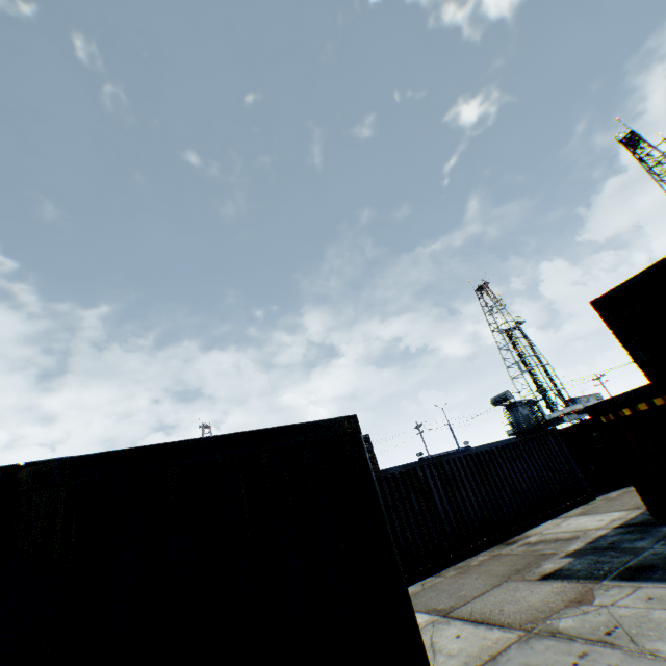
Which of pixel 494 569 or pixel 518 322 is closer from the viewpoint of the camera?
pixel 494 569

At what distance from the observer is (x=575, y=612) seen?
505 centimetres

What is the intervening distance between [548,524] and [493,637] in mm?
8370

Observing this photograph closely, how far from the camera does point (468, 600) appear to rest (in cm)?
677

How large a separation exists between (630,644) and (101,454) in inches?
240

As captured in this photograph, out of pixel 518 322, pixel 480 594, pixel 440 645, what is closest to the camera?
pixel 440 645

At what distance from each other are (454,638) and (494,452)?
28.5ft

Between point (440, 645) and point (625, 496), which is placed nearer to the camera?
point (440, 645)

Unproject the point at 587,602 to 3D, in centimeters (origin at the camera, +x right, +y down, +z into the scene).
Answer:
(402, 425, 526)

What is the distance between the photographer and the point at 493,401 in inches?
1147

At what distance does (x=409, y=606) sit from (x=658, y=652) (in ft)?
11.1

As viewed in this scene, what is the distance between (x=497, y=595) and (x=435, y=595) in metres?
1.65

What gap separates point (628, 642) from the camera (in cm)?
398

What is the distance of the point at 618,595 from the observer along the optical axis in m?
5.17

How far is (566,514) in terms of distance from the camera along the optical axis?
1229 centimetres

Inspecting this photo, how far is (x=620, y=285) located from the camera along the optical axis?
33.8 feet

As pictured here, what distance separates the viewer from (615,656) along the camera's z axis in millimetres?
3811

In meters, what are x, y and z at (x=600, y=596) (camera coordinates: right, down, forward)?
(4.27, 4.20, 5.30)

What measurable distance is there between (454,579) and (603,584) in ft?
12.3

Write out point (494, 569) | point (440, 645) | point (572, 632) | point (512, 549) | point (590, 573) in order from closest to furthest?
point (572, 632) → point (440, 645) → point (590, 573) → point (494, 569) → point (512, 549)

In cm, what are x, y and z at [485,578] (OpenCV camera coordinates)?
(361, 580, 788)

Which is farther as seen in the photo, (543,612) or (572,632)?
(543,612)

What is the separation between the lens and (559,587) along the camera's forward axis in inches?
241
